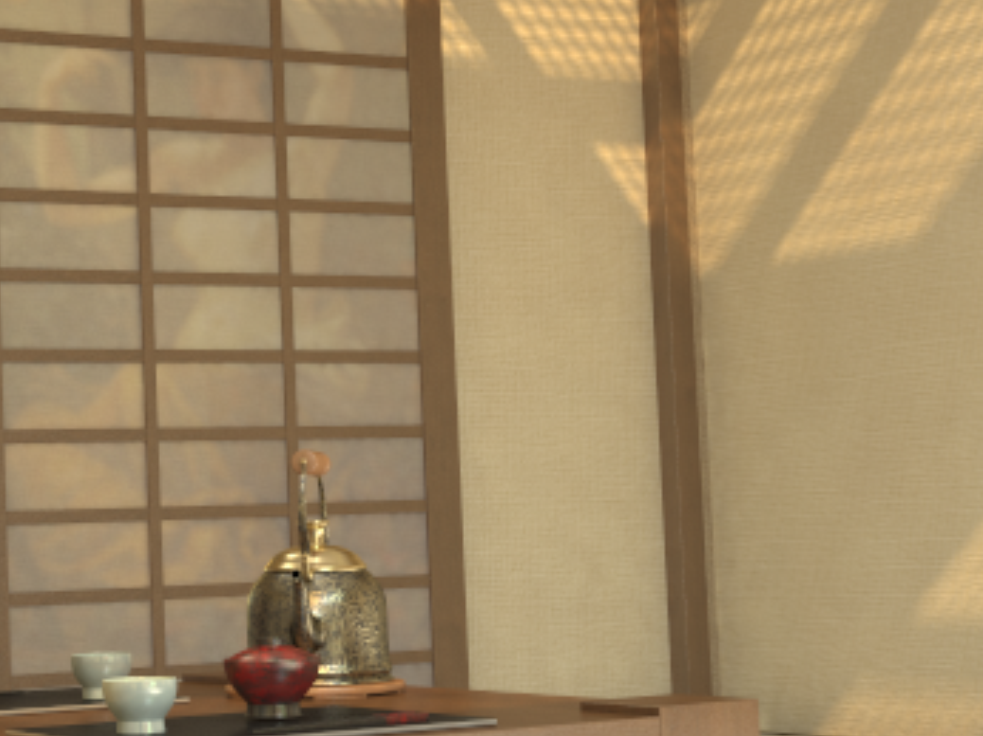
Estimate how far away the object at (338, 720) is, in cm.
245.3
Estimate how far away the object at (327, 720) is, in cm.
247.0
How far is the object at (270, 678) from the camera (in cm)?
258.5
